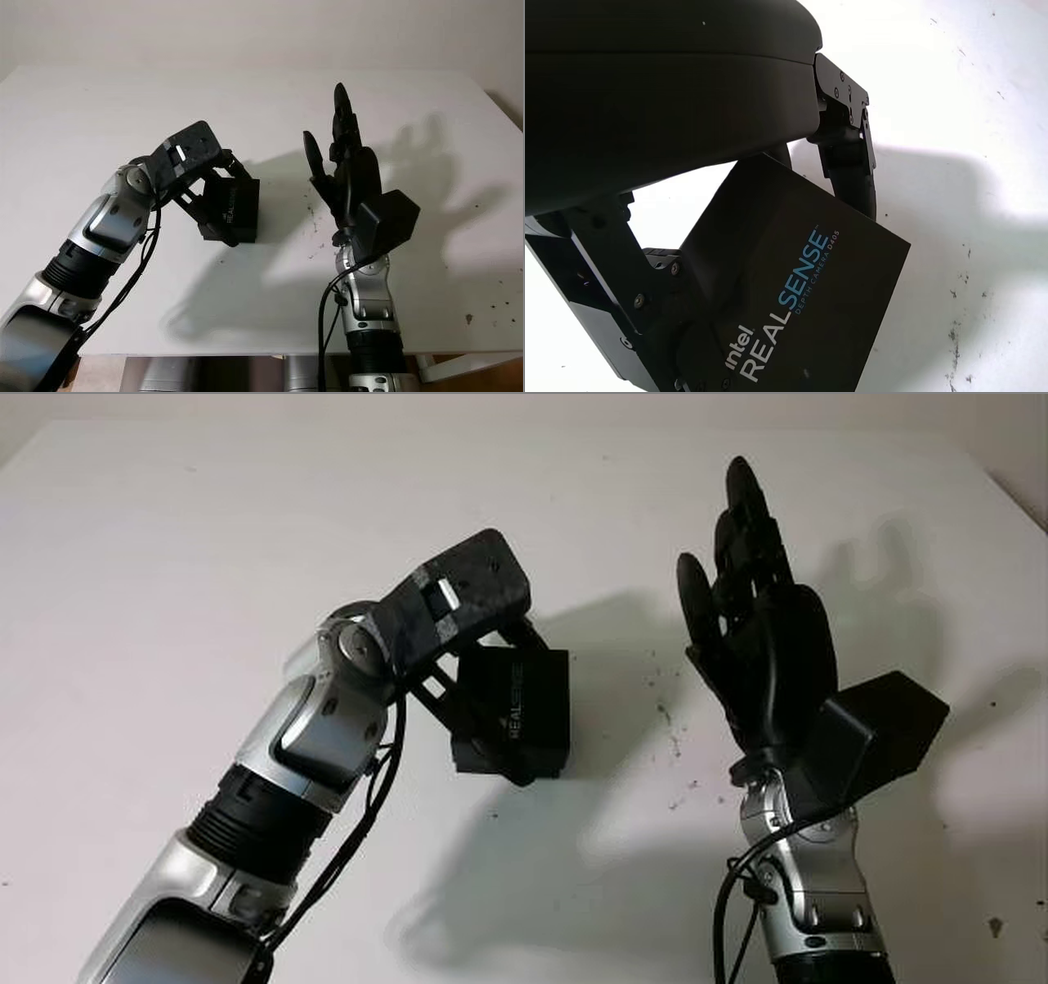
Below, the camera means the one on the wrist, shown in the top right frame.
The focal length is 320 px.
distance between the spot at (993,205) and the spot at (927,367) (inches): 6
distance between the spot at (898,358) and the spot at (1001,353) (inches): 4
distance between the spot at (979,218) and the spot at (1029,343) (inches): 4
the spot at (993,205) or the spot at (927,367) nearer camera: spot at (927,367)
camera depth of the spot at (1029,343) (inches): 10
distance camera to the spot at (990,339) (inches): 10
